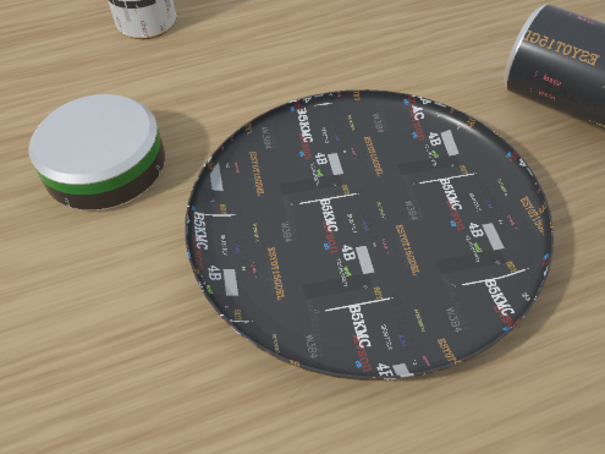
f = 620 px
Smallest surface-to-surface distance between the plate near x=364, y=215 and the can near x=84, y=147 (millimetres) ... 33
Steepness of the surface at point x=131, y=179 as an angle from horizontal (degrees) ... 90
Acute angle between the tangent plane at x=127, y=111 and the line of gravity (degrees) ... 90
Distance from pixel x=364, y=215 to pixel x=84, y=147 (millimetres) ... 188
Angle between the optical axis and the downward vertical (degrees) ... 38
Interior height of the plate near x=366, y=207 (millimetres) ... 16
